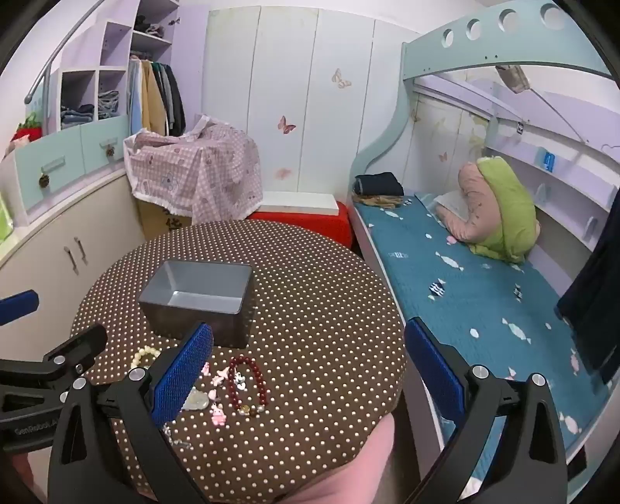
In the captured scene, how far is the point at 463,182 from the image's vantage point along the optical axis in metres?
1.253

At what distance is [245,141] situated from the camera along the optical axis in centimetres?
132.0

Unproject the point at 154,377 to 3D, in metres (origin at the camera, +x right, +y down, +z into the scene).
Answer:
(-0.052, 0.041, 0.063)

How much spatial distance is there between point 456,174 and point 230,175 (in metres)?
1.728

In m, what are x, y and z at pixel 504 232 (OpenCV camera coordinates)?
(1.121, -0.143, 0.998)

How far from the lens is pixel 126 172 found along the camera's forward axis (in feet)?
2.936

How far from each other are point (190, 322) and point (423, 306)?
78.0 centimetres

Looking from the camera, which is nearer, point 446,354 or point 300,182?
point 446,354

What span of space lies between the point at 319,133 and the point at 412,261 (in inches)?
43.43

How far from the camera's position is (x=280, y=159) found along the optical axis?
1642 millimetres

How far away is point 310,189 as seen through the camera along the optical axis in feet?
5.830

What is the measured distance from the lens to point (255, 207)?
1.496 metres

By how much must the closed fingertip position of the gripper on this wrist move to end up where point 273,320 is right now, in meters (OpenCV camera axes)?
(-0.048, 0.055, 0.211)

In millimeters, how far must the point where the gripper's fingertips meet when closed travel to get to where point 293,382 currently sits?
172

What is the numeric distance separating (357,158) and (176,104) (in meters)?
1.345

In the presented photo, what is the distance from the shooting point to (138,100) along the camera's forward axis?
2.781 ft

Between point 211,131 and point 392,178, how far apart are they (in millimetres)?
1263

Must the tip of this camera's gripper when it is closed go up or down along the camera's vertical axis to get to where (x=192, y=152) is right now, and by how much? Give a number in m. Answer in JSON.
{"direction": "up", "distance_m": 0.499}

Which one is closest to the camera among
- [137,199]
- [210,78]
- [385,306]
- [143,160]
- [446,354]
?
[446,354]

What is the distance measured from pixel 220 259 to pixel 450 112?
192.6 centimetres

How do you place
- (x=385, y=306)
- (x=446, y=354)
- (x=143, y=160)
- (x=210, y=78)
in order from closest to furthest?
(x=446, y=354)
(x=385, y=306)
(x=143, y=160)
(x=210, y=78)

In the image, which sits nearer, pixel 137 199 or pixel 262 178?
pixel 137 199

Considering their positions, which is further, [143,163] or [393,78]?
[393,78]

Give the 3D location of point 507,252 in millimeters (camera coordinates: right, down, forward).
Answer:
(1178, -34, 1035)

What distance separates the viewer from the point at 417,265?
1.002 metres

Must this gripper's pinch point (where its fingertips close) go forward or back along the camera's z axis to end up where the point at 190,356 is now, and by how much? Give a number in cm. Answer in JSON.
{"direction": "back", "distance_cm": 4.4}

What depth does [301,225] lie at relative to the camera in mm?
1534
